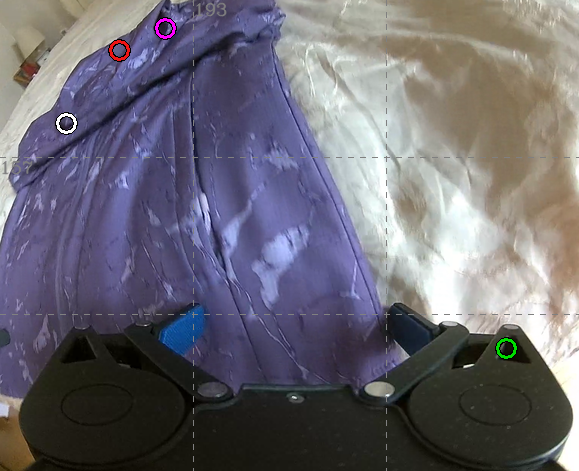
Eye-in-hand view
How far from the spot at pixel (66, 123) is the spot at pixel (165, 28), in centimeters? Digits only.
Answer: 18.7
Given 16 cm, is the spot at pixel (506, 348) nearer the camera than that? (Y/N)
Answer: Y
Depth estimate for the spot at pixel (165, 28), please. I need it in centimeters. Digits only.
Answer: 28.1
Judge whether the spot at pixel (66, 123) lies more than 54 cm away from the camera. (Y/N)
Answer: N
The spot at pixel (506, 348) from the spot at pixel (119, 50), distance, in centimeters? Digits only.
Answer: 54.2
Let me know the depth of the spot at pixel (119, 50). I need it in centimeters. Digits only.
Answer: 32.0
